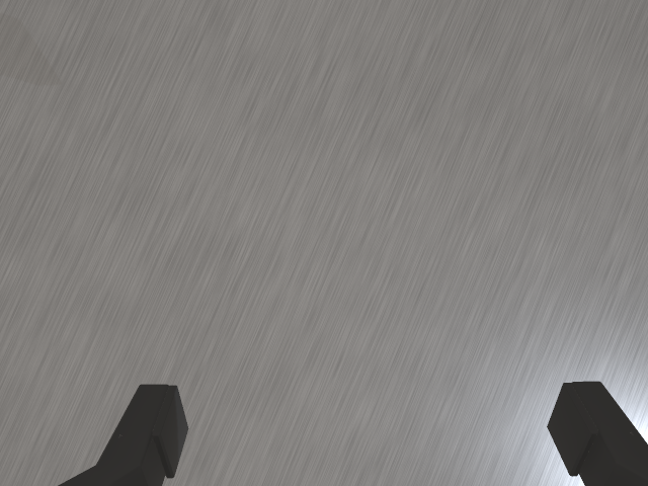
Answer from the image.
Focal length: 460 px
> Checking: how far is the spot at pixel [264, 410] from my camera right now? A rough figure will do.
~24 cm
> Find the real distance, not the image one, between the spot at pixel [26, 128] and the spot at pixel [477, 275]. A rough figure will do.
~25 cm
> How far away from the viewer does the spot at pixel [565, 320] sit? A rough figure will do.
~26 cm
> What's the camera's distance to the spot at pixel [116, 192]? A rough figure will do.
~24 cm
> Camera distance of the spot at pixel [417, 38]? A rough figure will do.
~25 cm
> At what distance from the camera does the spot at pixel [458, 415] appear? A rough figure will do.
~25 cm
